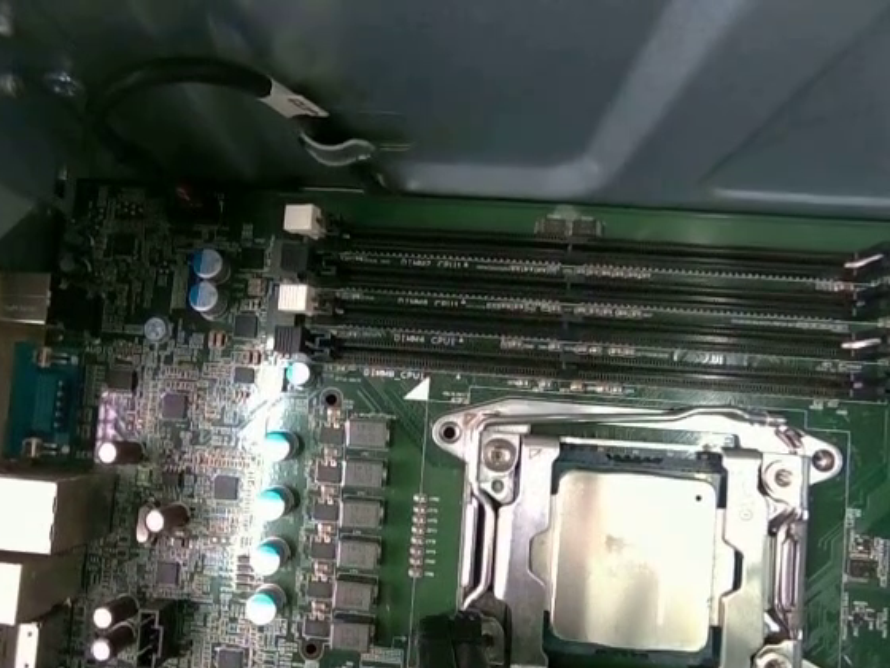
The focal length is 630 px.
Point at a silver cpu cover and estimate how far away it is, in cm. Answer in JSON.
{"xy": [647, 536], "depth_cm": 15.3}
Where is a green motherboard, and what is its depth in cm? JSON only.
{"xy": [199, 388], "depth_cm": 17.2}
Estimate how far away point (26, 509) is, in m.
0.144
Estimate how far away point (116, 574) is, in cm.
17.1
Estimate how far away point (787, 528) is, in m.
0.152
